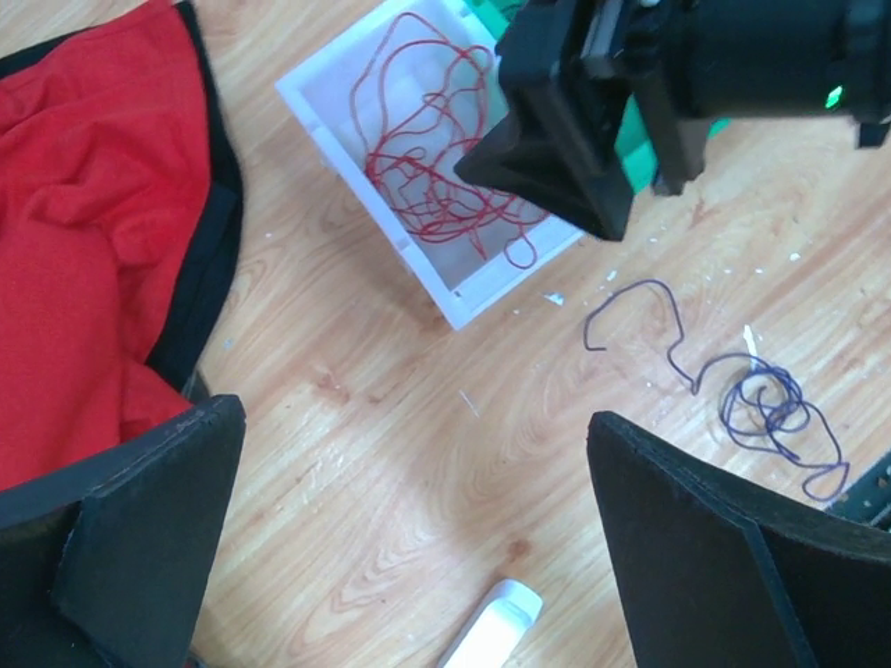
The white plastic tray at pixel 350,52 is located 28.7 centimetres from the end effector's fingertips.
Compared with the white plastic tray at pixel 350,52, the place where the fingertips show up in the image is lower.
